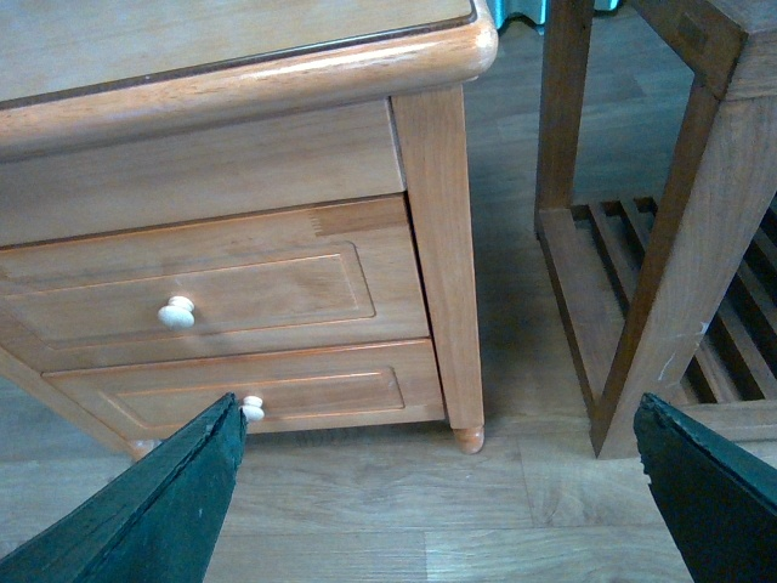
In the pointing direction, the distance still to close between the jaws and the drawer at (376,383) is 27.9 cm.
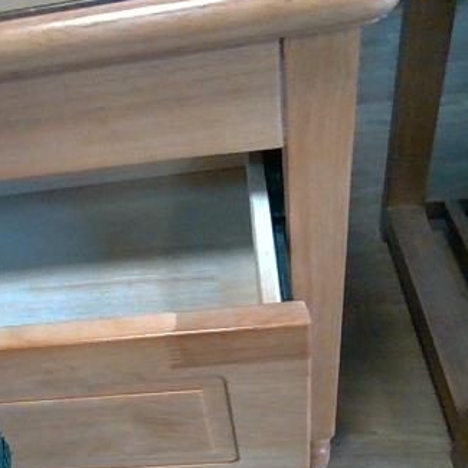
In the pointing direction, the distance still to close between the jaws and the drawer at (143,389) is 14.1 cm.
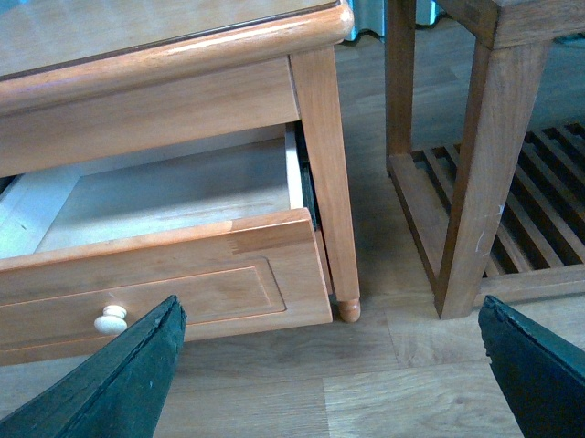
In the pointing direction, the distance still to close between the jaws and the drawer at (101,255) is 14.5 cm.
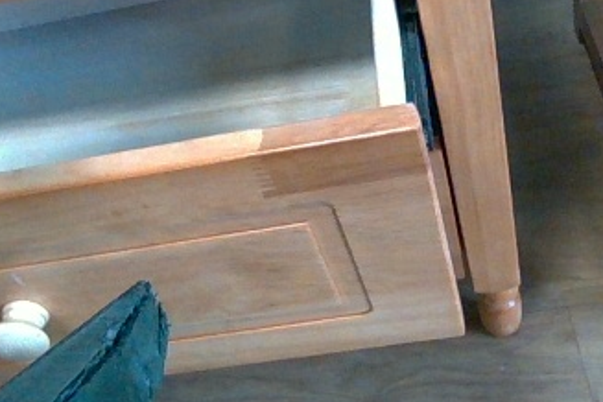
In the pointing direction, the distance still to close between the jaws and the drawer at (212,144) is 15.0 cm.
